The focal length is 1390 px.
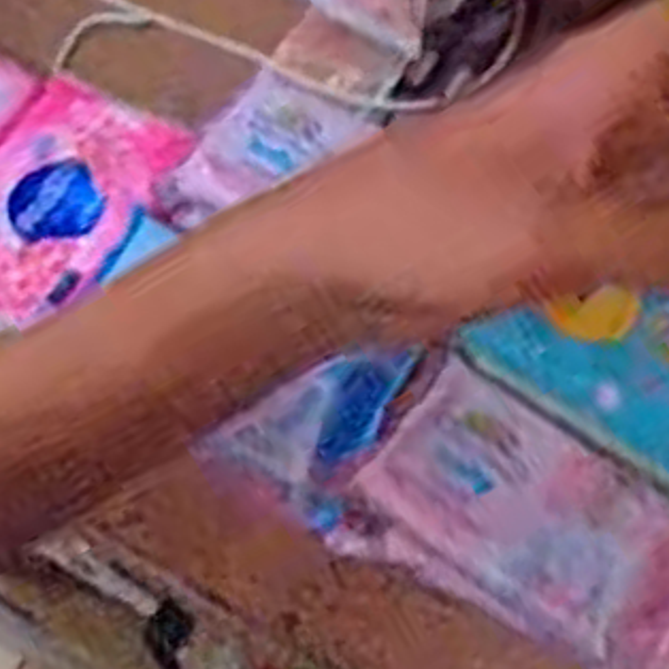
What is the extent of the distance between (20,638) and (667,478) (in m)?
1.06

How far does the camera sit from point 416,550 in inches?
28.01

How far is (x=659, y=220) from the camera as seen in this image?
0.31 metres

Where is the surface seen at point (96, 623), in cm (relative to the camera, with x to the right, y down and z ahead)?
(-26.5, 32.1, 158.2)

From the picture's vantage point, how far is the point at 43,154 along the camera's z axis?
32.39 inches

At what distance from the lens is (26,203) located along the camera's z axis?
2.685 ft

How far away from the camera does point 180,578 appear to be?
1.20 metres

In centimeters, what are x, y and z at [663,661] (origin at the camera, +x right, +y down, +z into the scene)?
(15.9, 15.7, 68.1)

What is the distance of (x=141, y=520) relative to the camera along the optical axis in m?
1.18

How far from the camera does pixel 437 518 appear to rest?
70.7 cm

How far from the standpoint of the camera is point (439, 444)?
0.72 m

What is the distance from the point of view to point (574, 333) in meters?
0.71

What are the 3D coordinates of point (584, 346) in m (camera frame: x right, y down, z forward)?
(0.128, 0.006, 0.713)

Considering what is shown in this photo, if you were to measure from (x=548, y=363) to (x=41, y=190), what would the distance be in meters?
0.32
